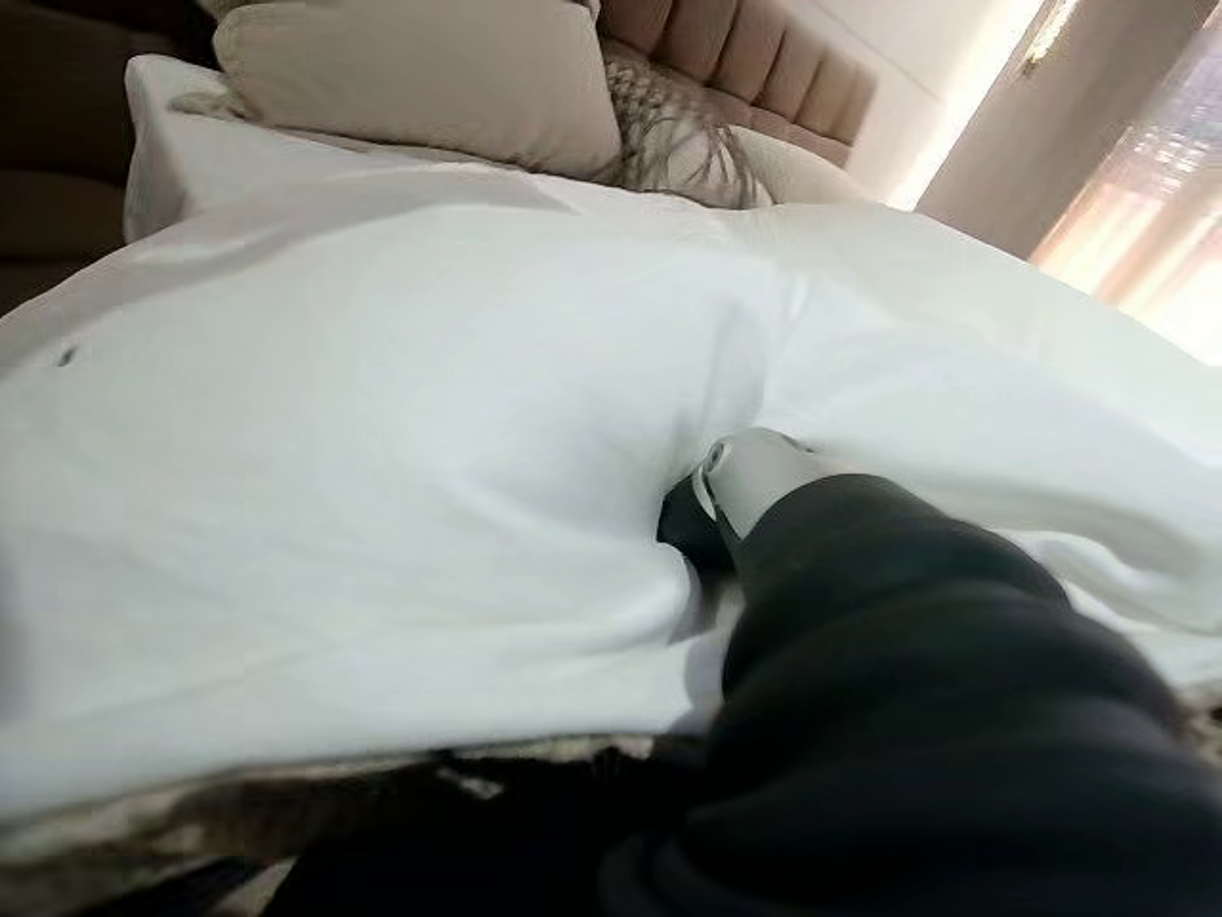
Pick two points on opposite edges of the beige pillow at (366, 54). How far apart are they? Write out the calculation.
Physical span ≈ 55.5 cm
Edge pixels: (218, 30), (608, 95)
Apparent span = sqrt((608 - 218)^2 + (95 - 30)^2) = 395 px
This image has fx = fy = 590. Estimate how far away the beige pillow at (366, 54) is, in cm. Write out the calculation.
Depth = focal length * physical span / apparent span = 590 * 55.5 / 395 = 82.9 cm
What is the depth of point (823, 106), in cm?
164.6
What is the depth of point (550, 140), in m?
0.913
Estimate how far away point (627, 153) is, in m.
1.004
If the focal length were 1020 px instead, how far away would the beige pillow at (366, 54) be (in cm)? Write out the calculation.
Depth = focal length * physical span / apparent span = 1020 * 55.5 / 395 = 143.3 cm
